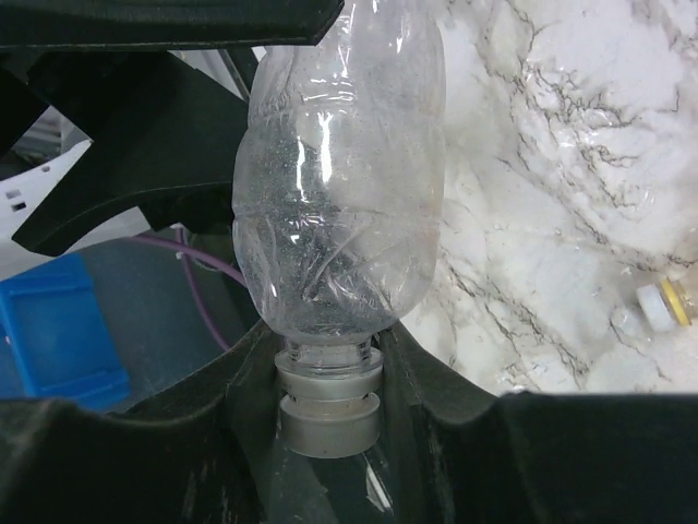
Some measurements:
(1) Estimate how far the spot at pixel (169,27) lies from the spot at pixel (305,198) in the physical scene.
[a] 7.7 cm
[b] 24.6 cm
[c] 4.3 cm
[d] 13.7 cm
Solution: [c] 4.3 cm
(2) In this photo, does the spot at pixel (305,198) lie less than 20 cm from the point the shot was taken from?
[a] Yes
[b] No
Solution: [a] Yes
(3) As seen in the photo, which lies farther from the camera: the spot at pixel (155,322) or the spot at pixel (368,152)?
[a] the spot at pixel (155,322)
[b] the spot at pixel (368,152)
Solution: [a] the spot at pixel (155,322)
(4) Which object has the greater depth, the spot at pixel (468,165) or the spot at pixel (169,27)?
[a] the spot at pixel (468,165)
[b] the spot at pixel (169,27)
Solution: [a] the spot at pixel (468,165)
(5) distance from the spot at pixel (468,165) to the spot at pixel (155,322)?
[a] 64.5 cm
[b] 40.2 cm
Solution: [b] 40.2 cm
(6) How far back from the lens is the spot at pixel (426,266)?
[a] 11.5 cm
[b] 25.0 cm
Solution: [a] 11.5 cm
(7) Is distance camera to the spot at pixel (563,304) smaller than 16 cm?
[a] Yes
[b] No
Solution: [b] No
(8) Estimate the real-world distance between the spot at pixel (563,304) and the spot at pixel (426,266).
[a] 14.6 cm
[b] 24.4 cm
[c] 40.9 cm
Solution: [b] 24.4 cm
